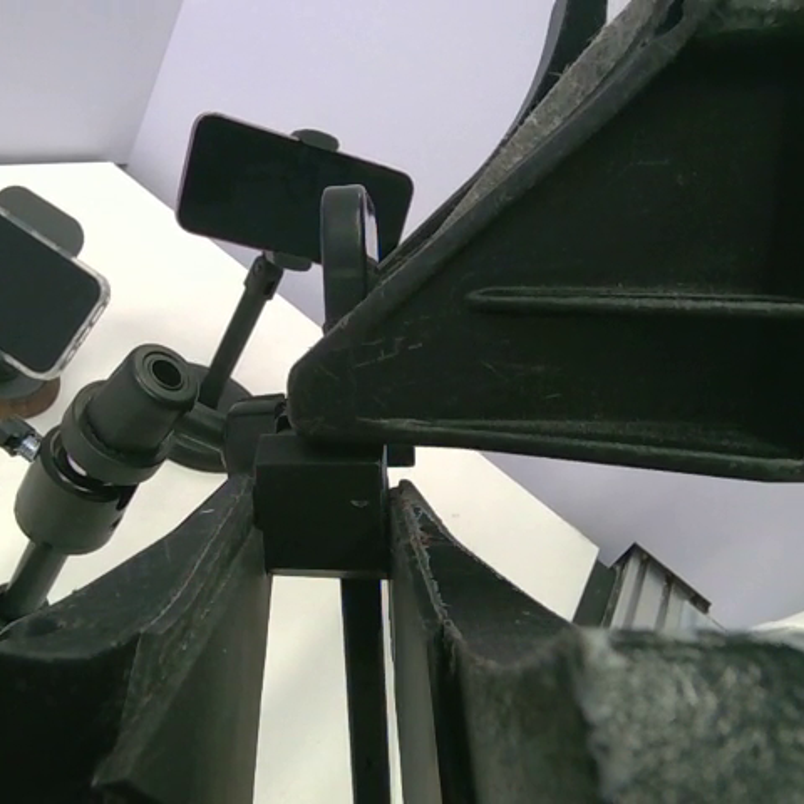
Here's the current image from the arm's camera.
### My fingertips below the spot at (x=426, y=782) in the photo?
No.

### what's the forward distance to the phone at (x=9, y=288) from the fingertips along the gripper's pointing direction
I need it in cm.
Roughly 25.3 centimeters.

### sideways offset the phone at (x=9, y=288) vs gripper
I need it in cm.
Roughly 20.8 centimeters to the left for the phone at (x=9, y=288).

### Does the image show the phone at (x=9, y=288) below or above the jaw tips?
The phone at (x=9, y=288) appears above the jaw tips in the image.

